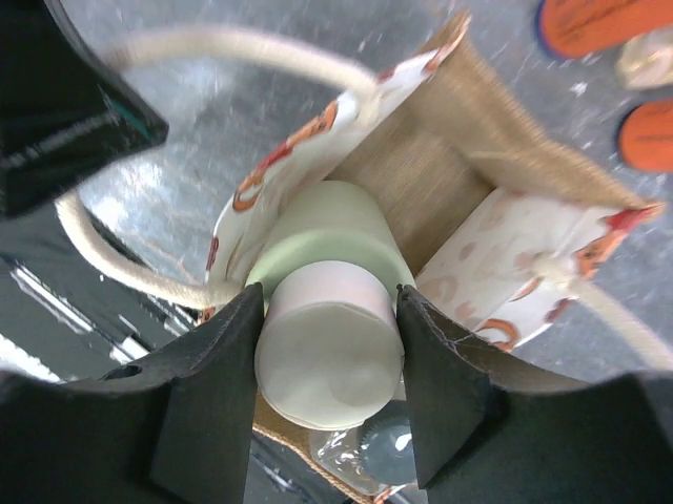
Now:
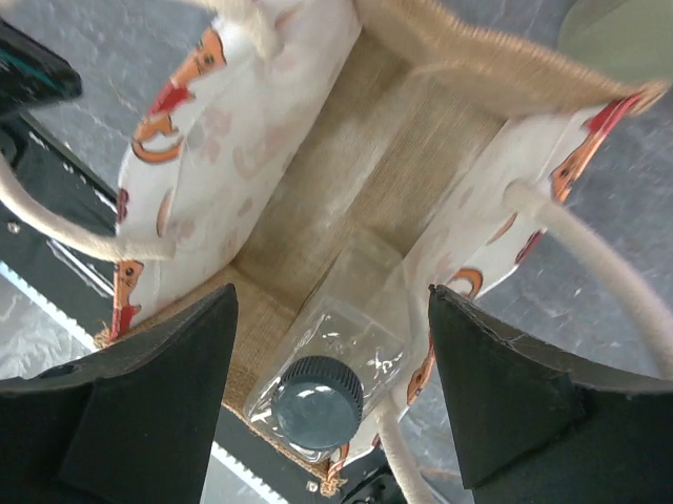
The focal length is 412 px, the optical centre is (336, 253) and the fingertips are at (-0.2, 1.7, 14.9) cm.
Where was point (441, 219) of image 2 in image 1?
[440, 266]
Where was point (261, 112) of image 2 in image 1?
[311, 162]
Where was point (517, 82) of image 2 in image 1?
[555, 177]
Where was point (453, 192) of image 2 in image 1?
[447, 242]
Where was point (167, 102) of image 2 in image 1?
[274, 159]
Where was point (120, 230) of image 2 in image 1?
[208, 277]
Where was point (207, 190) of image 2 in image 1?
[259, 232]
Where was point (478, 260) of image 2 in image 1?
[508, 314]
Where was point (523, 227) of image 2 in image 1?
[550, 292]
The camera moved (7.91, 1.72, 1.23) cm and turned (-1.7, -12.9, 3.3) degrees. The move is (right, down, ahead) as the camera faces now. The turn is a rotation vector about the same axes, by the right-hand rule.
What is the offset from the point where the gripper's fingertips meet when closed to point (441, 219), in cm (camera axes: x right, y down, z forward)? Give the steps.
Same point in image 1: (440, 266)
Lens distortion: small
Without the rotation = (440, 266) rotated by (1.7, 12.9, -3.3) degrees = (547, 245)
Parallax in x = 547 - 441 = 106 px
Pixels from centre = 547 - 336 = 211 px
Depth = (focal length · move right - pixels from centre · move ahead) / parallax = (412 · 7.91 - 211 · 1.23) / 106 = (3258.92 - 259.53) / 106 = 2999.39 / 106 = 28.3 cm
Right of the camera = (x - centre x) · depth / focal length = (441 - 336) · 28.3 / 412 = 7.2 cm
Down from the camera = (y - centre y) · depth / focal length = (219 - 253) · 28.3 / 412 = -2.3 cm
Offset = (right, down, depth) - fingertips = (7.2, -2.3, 28.3) - (-0.2, 1.7, 14.9) = (7.4, -4.0, 13.4) cm
Between the fingers? no
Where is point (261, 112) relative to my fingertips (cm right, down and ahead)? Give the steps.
Same point in image 1: (311, 162)
Lens distortion: small
Without the rotation = (311, 162) rotated by (1.7, 12.9, -3.3) degrees = (399, 147)
Parallax in x = 399 - 261 = 138 px
Pixels from centre = 399 - 336 = 63 px
Depth = (focal length · move right - pixels from centre · move ahead) / parallax = (412 · 7.91 - 63 · 1.23) / 138 = (3258.92 - 77.49) / 138 = 3181.43 / 138 = 23.1 cm
Right of the camera = (x - centre x) · depth / focal length = (261 - 336) · 23.1 / 412 = -4.2 cm
Down from the camera = (y - centre y) · depth / focal length = (112 - 253) · 23.1 / 412 = -7.9 cm
Offset = (right, down, depth) - fingertips = (-4.2, -7.9, 23.1) - (-0.2, 1.7, 14.9) = (-4.0, -9.6, 8.2) cm
Between the fingers? no
